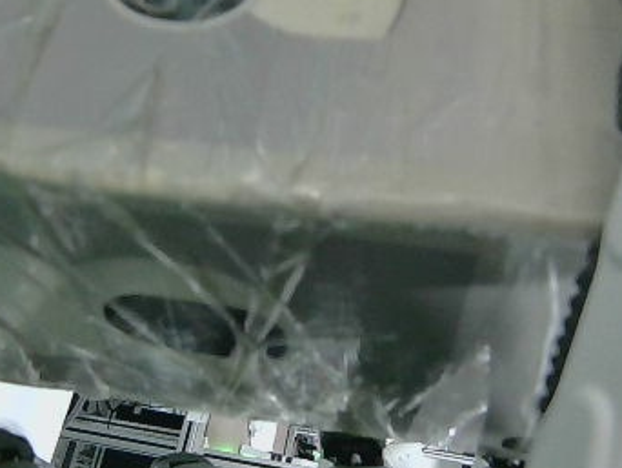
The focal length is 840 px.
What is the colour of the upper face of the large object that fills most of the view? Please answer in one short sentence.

The upper face is a greyish beige.

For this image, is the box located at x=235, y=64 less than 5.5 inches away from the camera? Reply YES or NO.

YES.

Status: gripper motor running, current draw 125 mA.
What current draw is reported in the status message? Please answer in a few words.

125 mA

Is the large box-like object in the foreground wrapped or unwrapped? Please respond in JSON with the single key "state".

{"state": "wrapped"}

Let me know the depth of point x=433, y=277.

4.2 inches.

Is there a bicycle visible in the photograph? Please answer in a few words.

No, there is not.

